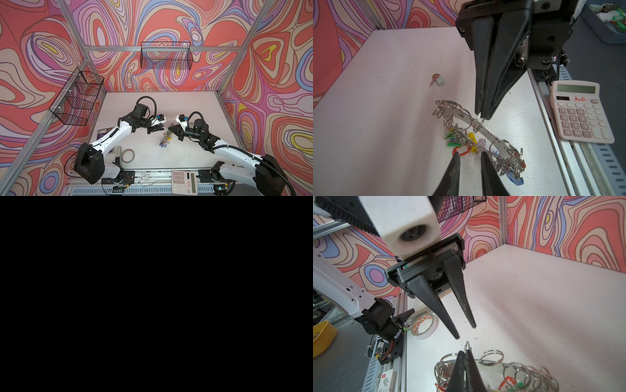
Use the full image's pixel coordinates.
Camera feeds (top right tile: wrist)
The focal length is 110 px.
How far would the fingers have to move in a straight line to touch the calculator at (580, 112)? 34.0 centimetres
